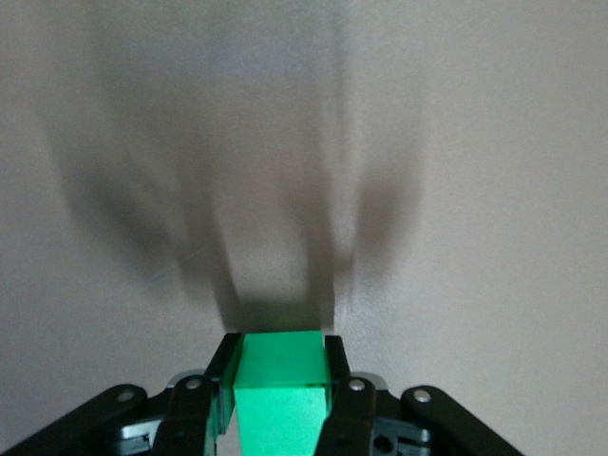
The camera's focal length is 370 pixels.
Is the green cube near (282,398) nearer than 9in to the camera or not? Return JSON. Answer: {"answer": true}
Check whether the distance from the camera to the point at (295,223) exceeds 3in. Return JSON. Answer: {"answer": true}
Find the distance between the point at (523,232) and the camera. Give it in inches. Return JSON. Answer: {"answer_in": 5.6}
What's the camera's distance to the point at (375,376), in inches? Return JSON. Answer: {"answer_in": 6.3}
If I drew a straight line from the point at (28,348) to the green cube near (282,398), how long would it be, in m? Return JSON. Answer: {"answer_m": 0.133}
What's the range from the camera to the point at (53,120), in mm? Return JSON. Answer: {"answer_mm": 132}
